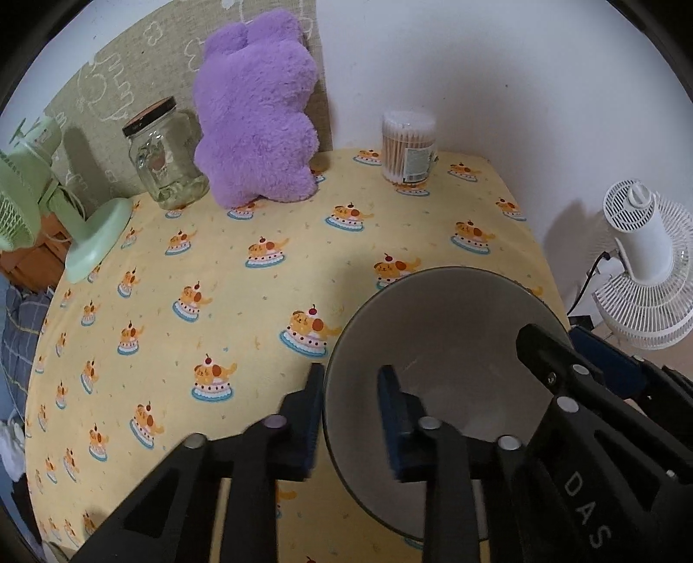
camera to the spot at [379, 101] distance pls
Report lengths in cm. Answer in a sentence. From the viewpoint of this photo, the spot at [379, 101] is 25.4 cm away.
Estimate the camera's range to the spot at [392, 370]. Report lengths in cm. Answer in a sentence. In camera coordinates, the spot at [392, 370] has a depth of 11.0 cm.
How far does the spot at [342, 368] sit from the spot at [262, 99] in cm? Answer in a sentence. Measured point to point, the spot at [262, 99] and the spot at [342, 368] are 22.4 cm apart.
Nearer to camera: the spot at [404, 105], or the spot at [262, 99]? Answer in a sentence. The spot at [404, 105] and the spot at [262, 99] differ in depth, and the closer of them is the spot at [262, 99].
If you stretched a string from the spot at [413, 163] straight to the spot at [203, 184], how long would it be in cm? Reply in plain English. Straight-line distance, the spot at [413, 163] to the spot at [203, 184]: 25.3 cm.
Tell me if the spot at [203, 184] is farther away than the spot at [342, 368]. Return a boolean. true
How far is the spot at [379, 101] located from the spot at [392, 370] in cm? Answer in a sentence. Taking depth into account, the spot at [379, 101] and the spot at [392, 370] are 30.8 cm apart.
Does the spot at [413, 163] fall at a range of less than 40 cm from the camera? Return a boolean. true
